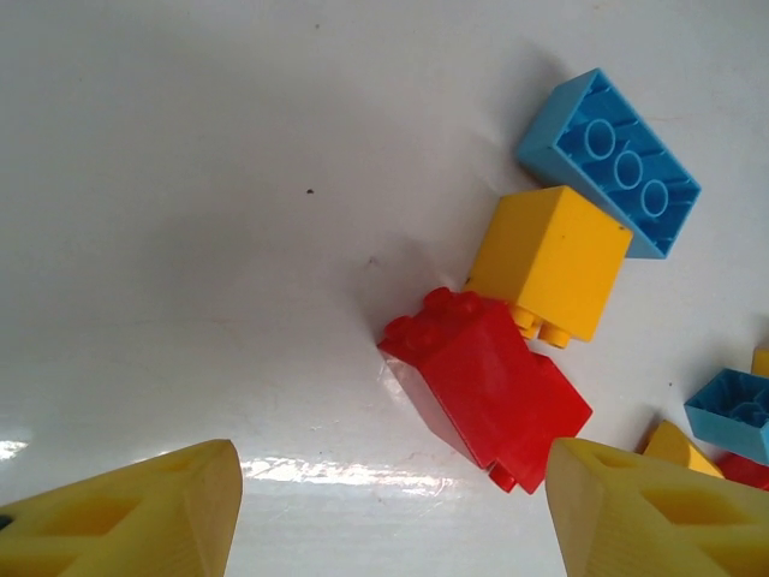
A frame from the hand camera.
1. If you scatter-plot the objects' pixel coordinates on matplotlib's default y-up axes without inverting them, which of the red lego seen at (x=487, y=387) or the yellow lego seen at (x=550, y=259) is plotted lower?
the yellow lego
2. Moving rightward in the image from the red lego seen at (x=487, y=387), is the gripper heading away from or toward the blue lego seen at (x=609, y=162)?
toward
3. If you cut the photo vertically between the red lego seen at (x=487, y=387) and the blue lego seen at (x=609, y=162), would the blue lego seen at (x=609, y=162) be on the right-hand piece?
yes
